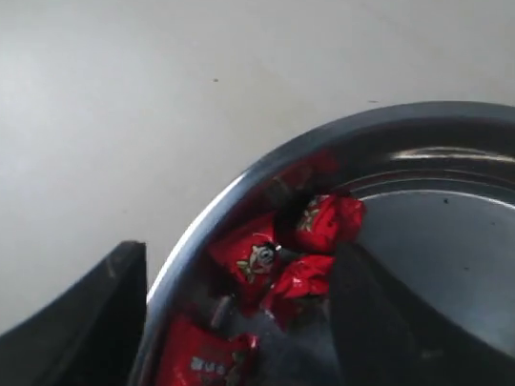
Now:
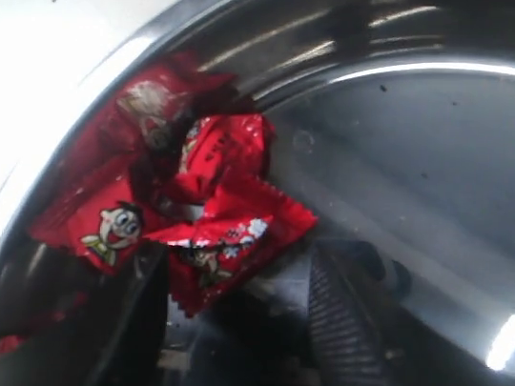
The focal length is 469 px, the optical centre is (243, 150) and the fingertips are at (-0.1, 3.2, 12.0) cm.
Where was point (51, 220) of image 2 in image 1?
[222, 245]
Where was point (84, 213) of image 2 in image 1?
[242, 245]
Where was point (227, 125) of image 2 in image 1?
[339, 204]
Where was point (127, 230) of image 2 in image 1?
[265, 262]
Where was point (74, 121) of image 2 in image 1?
[249, 187]
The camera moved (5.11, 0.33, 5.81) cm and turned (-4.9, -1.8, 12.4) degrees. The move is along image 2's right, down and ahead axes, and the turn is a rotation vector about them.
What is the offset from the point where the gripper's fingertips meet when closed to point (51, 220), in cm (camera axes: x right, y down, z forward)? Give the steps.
In image 1: (222, 245)
Lens distortion: small
Without the rotation = (222, 245) rotated by (4.9, 1.8, -12.4) degrees = (253, 205)
Shift in x = 253 - 51 = 202 px
Pixels from centre = 253 - 243 = 10 px
Depth = (focal length × move right - pixels from centre × move ahead) / shift = (469 × 5.11 - 10 × 5.81) / 202 = (2396.59 - 58.1) / 202 = 2338.49 / 202 = 11.6 cm
Right of the camera = (x - centre x) × depth / focal length = (51 - 243) × 11.6 / 469 = -4.7 cm
Down from the camera = (y - centre y) × depth / focal length = (220 - 150) × 11.6 / 469 = 1.7 cm
From the fingertips = (right, down, depth) - fingertips = (-4.7, 1.7, 11.6) - (-0.1, 3.2, 12.0) = (-4.6, -1.5, -0.4) cm
Between the fingers? maybe
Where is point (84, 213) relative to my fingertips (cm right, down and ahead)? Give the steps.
In image 1: (242, 245)
Lens distortion: small
Without the rotation = (242, 245) rotated by (4.9, 1.8, -12.4) degrees = (272, 201)
Shift in x = 272 - 84 = 188 px
Pixels from centre = 272 - 243 = 29 px
Depth = (focal length × move right - pixels from centre × move ahead) / shift = (469 × 5.11 - 29 × 5.81) / 188 = (2396.59 - 168.49) / 188 = 2228.1 / 188 = 11.9 cm
Right of the camera = (x - centre x) × depth / focal length = (84 - 243) × 11.9 / 469 = -4.0 cm
Down from the camera = (y - centre y) × depth / focal length = (213 - 150) × 11.9 / 469 = 1.6 cm
From the fingertips = (right, down, depth) - fingertips = (-4.0, 1.6, 11.9) - (-0.1, 3.2, 12.0) = (-3.9, -1.6, -0.1) cm
Between the fingers? maybe
